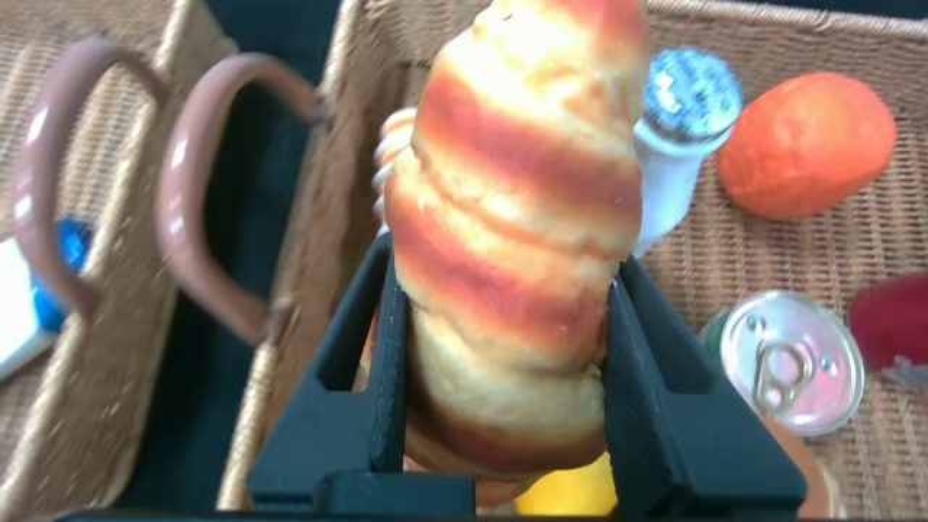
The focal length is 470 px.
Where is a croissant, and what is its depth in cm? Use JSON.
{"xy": [522, 216], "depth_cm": 8.4}
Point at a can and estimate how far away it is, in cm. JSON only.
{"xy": [783, 363], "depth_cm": 21.9}
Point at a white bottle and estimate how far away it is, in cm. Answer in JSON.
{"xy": [674, 131], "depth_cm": 13.1}
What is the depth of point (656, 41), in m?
0.280
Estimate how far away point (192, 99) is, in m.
0.162
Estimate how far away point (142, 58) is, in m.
0.203
